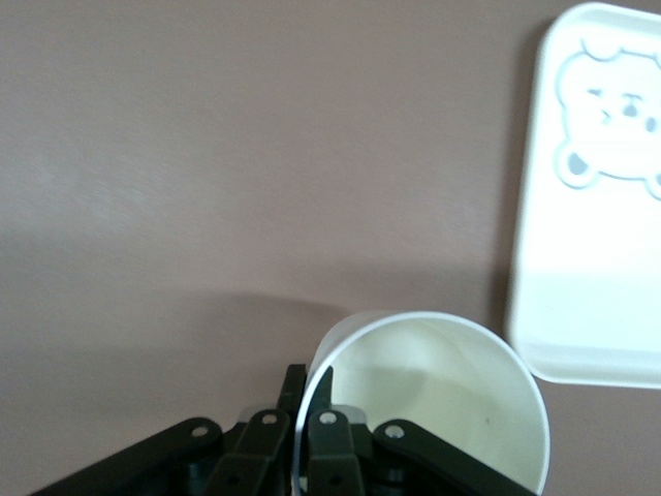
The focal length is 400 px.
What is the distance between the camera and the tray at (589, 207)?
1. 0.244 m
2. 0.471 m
1. 0.244 m
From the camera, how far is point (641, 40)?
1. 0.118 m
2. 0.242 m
2. 0.242 m
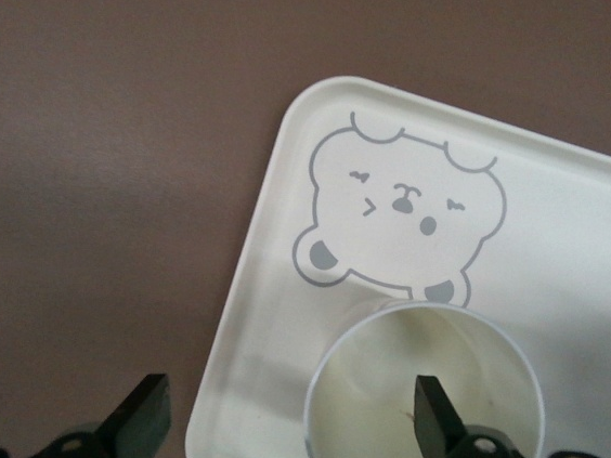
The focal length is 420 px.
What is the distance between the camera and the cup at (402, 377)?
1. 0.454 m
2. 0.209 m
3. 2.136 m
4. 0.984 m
2. 0.209 m
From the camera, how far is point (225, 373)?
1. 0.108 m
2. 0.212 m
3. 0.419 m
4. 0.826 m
2. 0.212 m
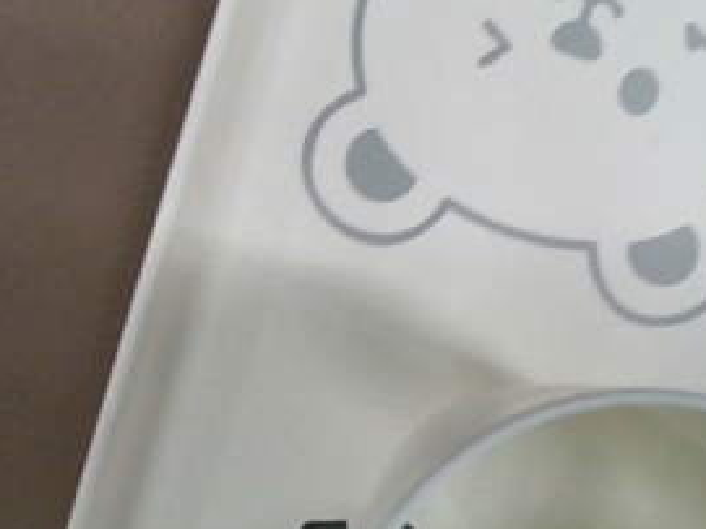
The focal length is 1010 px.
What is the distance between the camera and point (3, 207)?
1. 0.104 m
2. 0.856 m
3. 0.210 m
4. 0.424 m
3. 0.210 m
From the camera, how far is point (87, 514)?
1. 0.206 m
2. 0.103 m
1. 0.206 m
